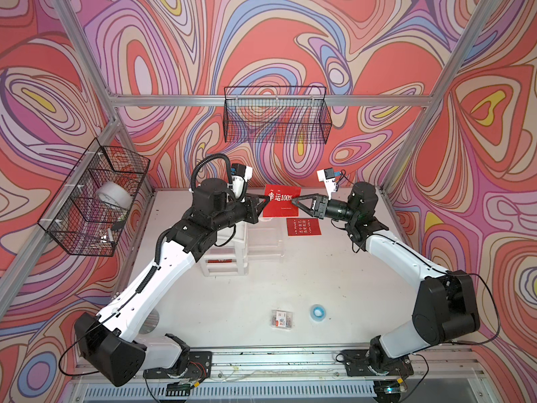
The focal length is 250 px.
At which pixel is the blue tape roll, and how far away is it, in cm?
(318, 312), 85.1 cm
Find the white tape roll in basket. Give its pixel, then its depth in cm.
(108, 191), 76.7 cm
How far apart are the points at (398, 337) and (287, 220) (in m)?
0.615
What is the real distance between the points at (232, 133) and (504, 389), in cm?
119.9
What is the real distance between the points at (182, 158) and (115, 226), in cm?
48.1
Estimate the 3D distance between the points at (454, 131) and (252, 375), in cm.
102.5
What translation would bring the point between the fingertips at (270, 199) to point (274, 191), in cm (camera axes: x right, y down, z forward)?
1.2, -2.2, 0.7
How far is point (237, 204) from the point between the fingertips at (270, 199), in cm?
12.0
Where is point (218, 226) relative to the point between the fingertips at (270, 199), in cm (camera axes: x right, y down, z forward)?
-12.4, 6.8, -11.5
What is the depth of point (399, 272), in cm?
54.0
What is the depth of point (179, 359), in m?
0.646
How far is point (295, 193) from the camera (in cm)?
75.8
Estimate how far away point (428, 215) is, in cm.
96.6
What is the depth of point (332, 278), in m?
0.924
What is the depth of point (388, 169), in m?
1.192
